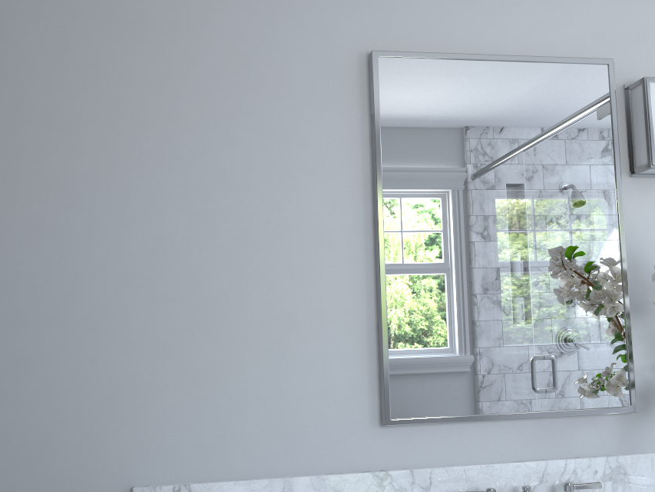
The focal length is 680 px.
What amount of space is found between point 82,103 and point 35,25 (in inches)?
8.9

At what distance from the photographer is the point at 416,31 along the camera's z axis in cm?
187

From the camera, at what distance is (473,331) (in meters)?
1.77

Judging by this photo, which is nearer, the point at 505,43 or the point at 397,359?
the point at 397,359

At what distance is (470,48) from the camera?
188 centimetres

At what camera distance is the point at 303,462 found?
1.69 meters

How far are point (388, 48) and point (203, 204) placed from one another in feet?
2.14

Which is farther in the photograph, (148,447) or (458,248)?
(458,248)

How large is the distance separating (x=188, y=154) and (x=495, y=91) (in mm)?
839

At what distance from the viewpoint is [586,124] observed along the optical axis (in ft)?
6.18

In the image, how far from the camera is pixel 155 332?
1676 mm

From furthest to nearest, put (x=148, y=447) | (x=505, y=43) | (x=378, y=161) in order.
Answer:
(x=505, y=43) → (x=378, y=161) → (x=148, y=447)

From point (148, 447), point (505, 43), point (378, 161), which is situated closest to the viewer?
point (148, 447)

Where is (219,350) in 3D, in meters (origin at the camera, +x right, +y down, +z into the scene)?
(-0.27, 0.26, 1.69)

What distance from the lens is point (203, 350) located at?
1.69 metres

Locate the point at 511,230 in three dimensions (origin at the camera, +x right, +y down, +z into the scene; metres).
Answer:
(0.49, -0.04, 1.82)

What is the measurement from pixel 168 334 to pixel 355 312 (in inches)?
18.6

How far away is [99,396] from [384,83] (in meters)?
1.07

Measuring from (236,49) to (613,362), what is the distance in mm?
1302

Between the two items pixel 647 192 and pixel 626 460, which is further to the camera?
pixel 647 192

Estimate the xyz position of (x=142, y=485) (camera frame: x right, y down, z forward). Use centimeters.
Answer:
(-45, 58, 163)

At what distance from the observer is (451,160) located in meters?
1.81

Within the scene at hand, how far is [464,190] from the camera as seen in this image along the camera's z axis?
71.2 inches
